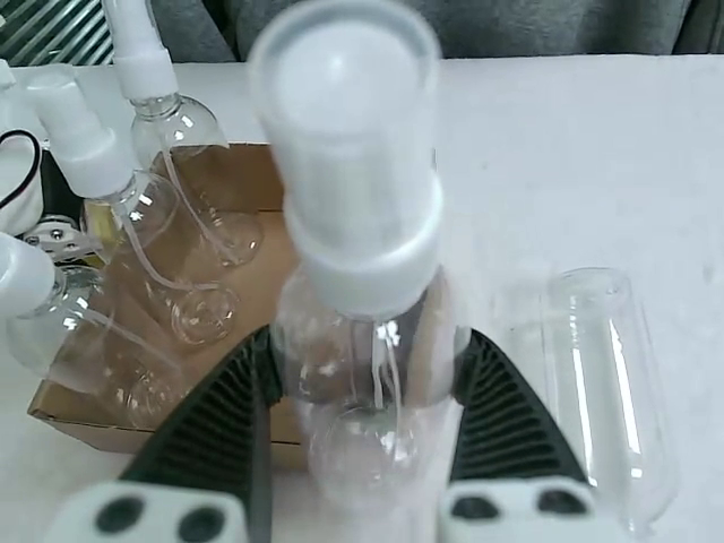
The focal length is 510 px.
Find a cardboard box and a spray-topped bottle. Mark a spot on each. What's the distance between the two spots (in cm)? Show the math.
Cardboard box: pixel (238, 178), depth ≈ 30.8 cm
Spray-topped bottle: pixel (82, 135), depth ≈ 20.3 cm
Offset across the image ≈ 3.3 cm
Depth offset = 30.8 - 20.3 = 10.5 cm
Total distance = √(offset across the image² + depth offset²) = √(3.3² + 10.5²) = 11.0 cm
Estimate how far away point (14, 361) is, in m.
0.281
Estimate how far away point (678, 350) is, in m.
0.247
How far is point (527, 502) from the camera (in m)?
0.075
